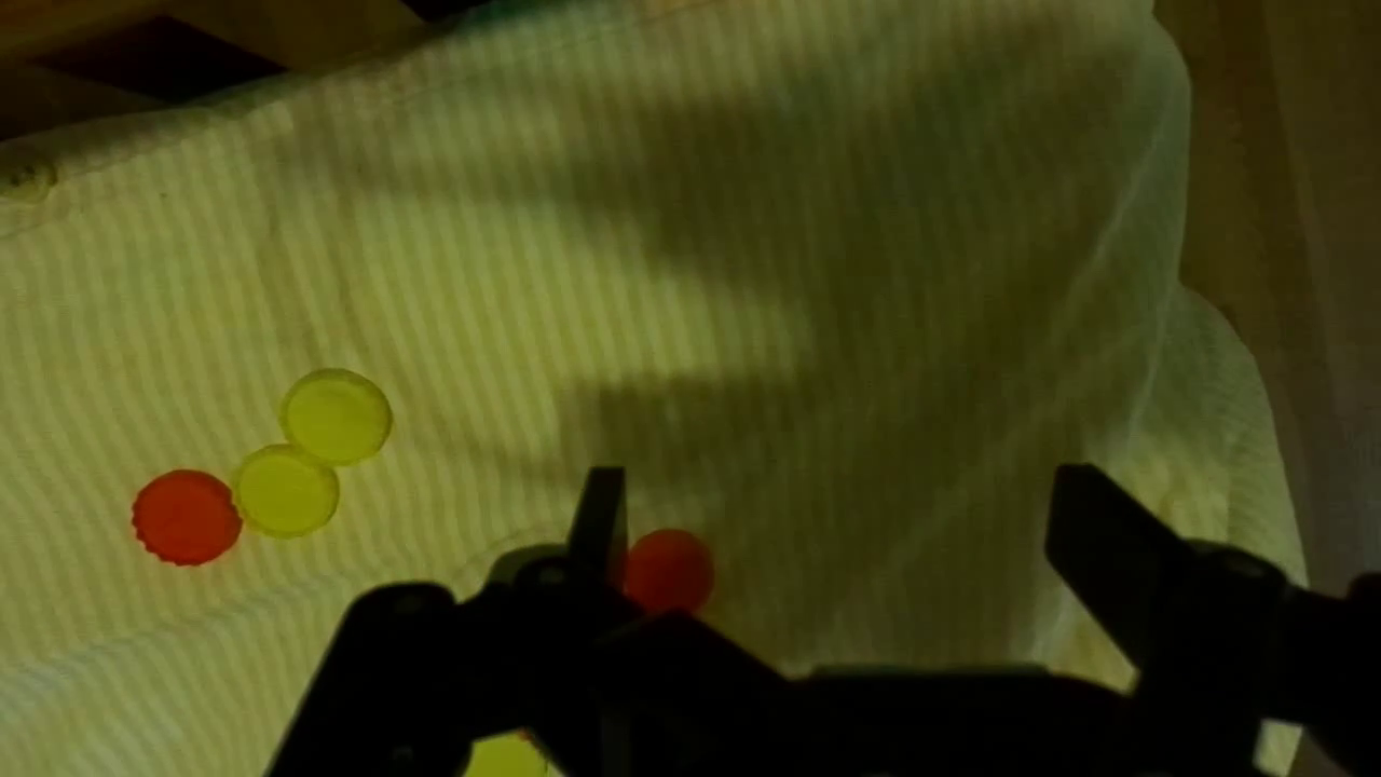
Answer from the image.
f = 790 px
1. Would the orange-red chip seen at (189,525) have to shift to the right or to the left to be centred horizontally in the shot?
Right
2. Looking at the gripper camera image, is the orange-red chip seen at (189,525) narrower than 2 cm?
No
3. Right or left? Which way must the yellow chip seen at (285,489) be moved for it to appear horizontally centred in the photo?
Right
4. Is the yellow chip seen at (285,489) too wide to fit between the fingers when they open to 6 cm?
No
